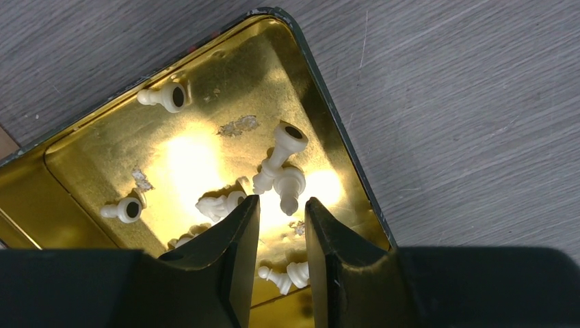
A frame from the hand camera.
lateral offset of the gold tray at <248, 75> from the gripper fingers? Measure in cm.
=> 1.7 centimeters left
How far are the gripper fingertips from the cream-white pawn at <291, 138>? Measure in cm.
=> 3.3 centimeters
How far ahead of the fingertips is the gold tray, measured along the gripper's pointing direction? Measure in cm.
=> 5.7 centimeters
